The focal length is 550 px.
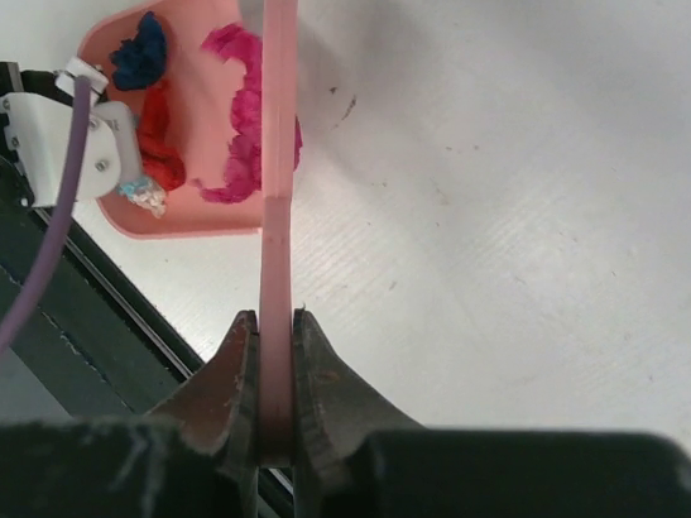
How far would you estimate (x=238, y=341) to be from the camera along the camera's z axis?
117 mm

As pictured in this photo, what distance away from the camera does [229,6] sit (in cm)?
29.8

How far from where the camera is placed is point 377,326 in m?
0.406

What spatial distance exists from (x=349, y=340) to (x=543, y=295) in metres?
0.138

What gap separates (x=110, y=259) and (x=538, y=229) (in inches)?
13.36

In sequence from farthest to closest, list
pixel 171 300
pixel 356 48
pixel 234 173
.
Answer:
pixel 171 300 → pixel 356 48 → pixel 234 173

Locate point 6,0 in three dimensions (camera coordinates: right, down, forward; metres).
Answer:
(-0.270, -0.207, 0.405)

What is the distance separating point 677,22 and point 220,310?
34.9 centimetres

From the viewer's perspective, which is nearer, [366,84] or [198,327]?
[366,84]

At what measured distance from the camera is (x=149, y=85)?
1.102 feet

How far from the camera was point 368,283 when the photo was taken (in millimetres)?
399

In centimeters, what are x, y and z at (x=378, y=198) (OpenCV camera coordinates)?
(2.1, -4.1, 38.1)

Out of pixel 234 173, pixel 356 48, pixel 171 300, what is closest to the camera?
pixel 234 173

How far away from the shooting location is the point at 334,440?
0.069 meters

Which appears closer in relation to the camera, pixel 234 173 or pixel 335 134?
pixel 234 173

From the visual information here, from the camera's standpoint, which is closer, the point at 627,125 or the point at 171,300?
the point at 627,125

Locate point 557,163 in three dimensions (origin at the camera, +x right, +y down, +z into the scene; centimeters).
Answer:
(12.9, -5.8, 35.0)

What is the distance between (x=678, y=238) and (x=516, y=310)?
10.2 cm

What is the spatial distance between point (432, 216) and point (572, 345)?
125mm

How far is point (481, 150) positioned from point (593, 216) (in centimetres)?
7.8

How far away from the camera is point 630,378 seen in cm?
37.5

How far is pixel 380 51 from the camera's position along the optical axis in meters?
0.354

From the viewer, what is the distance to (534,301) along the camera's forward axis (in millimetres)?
375
